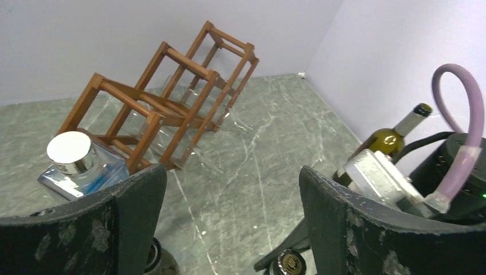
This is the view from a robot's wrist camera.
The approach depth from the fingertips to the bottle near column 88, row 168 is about 4 cm.
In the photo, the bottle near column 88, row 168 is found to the left of the gripper.
